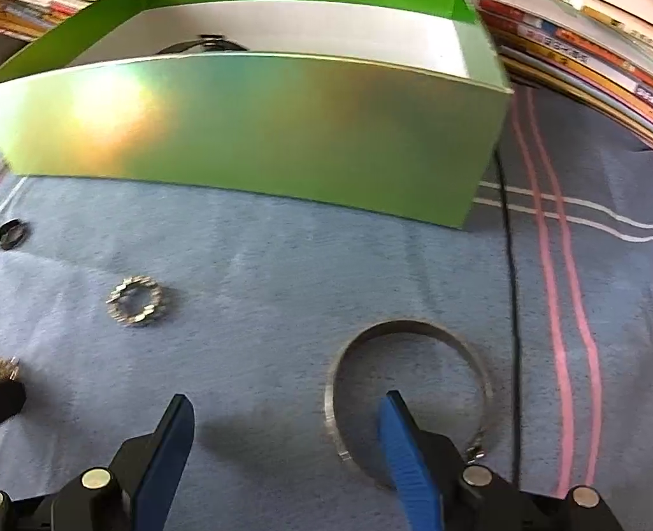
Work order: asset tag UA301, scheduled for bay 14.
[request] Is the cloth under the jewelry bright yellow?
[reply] No, it's blue-grey.
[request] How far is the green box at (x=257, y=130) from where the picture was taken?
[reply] 15.0 centimeters
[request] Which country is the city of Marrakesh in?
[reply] Marrakesh is in Morocco.
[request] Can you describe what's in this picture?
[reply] A shiny green box, some ring-shaped pieces of jewelry and a black cord lie on a blue-grey cloth, with stacked books or magazines at the top corners and gripper fingers at the bottom.
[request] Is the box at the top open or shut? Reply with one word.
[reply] Open
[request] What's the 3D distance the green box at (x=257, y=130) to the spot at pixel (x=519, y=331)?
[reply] 13.2 centimeters
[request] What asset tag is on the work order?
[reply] UA301
